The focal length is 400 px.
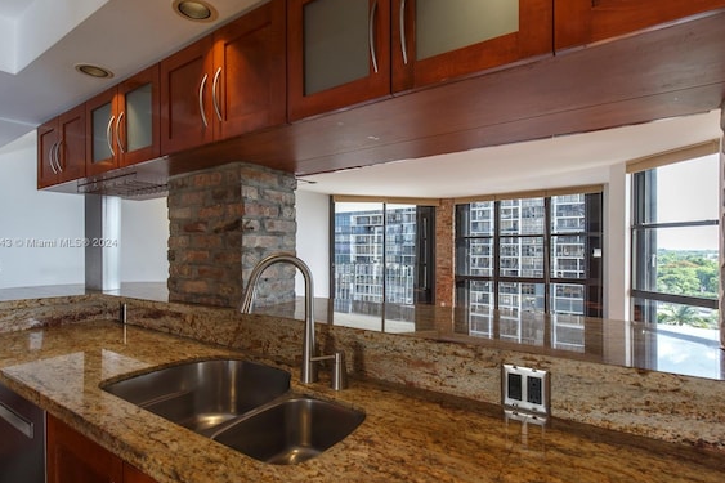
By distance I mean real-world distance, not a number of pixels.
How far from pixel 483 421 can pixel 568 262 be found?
5.73 meters

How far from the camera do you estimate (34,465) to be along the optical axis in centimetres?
123

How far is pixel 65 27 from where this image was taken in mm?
1464

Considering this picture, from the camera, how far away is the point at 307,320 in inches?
47.6

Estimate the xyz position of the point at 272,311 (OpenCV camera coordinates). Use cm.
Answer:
(-37, 29, 164)

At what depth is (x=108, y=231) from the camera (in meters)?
2.74

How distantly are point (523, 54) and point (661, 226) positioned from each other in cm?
388

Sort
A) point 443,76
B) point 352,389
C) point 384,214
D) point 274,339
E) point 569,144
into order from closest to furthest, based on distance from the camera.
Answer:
point 443,76 < point 352,389 < point 274,339 < point 569,144 < point 384,214

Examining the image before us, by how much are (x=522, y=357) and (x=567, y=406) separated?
0.46ft

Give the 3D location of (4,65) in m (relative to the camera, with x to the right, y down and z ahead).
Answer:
(-1.55, -0.76, 1.74)

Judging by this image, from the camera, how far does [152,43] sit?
1.51 m

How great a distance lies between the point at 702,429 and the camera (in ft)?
2.61

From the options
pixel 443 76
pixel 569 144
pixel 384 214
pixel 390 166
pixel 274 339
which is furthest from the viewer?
pixel 384 214

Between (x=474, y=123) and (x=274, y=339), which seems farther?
(x=274, y=339)

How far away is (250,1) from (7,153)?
3.97m

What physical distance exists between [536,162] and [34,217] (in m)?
5.08

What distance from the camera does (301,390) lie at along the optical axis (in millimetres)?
1171

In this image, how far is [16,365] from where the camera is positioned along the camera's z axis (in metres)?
1.43

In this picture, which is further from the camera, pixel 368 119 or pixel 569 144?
pixel 569 144

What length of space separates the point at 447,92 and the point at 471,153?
9.48ft

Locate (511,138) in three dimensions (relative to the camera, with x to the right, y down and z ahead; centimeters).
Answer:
(51, -35, 137)

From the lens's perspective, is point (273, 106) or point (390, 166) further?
point (390, 166)

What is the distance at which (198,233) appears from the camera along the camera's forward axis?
1915mm
